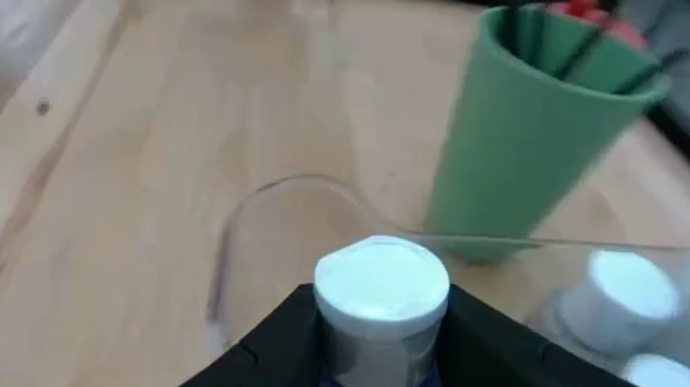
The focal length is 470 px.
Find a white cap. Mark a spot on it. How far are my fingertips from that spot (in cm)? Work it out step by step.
Where the fingertips would meet: pixel (374, 302), depth ≈ 10.9 cm
White cap: pixel (621, 306), depth ≈ 13.6 cm
Forward = object depth − fingertip depth = 13.6 − 10.9 = 2.7 cm
Right of the fingertips ≈ 7.5 cm
Down from the fingertips ≈ 0.6 cm
Straight-line distance = √(forward² + right² + down²) = √(2.7² + 7.5² + 0.6²) = 8.0 cm
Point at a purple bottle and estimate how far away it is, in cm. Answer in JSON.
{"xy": [381, 277], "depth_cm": 9.1}
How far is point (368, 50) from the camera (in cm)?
44.5
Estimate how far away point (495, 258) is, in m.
0.28
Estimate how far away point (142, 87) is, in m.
0.34
